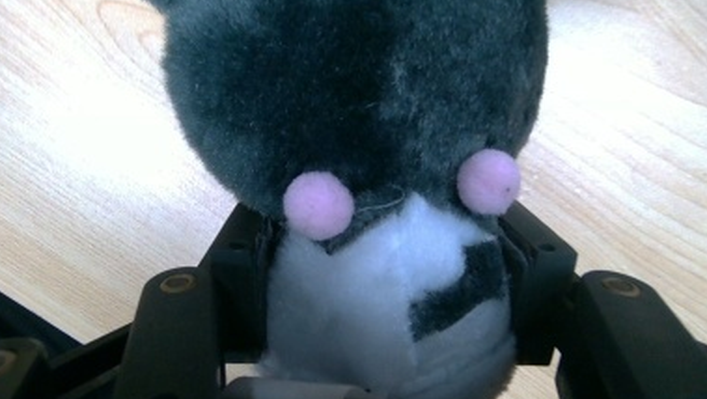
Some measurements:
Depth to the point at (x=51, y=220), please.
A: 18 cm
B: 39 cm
A
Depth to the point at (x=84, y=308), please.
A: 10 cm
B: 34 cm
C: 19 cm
C
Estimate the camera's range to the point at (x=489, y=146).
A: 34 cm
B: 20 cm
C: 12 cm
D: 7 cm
D
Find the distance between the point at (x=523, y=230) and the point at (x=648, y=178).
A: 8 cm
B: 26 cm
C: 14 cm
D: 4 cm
C
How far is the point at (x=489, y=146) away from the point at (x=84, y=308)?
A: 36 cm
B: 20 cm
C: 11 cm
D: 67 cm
B
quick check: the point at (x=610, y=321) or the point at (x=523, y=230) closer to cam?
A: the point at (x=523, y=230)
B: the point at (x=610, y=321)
B
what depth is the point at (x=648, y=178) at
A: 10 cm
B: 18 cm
B
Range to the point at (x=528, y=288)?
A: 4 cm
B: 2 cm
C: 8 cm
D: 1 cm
C
